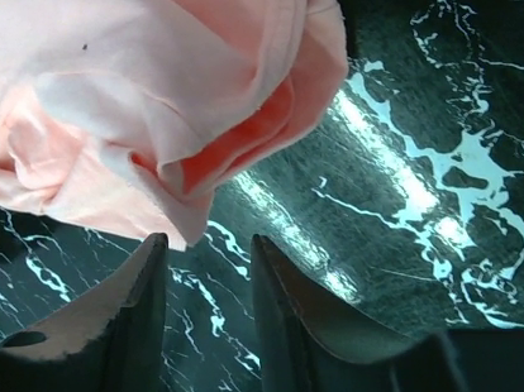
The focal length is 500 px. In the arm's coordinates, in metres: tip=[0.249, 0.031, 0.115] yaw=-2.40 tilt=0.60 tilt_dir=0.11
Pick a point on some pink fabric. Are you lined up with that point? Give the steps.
Pink fabric: at (77, 49)
Where the gripper would land, going straight down: (303, 139)
Error right in the picture ~ -0.100 m
Error up in the picture ~ 0.032 m
Picture right, in the arm's axes = (cos(yaw), sin(yaw)) = (cos(-2.40), sin(-2.40)) = (-0.737, -0.675)
Picture up, in the arm's axes = (-sin(yaw), cos(yaw)) = (0.675, -0.737)
Move = error right * picture right + error up * picture up = -0.100 * (-0.737, -0.675) + 0.032 * (0.675, -0.737) = (0.095, 0.044) m
Target = tip + move = (0.249, 0.031) + (0.095, 0.044) = (0.344, 0.075) m
Length of the move = sqrt(0.095**2 + 0.044**2) = 0.105 m
Lined up (within 0.02 m)? 0.105 >= 0.02, so no
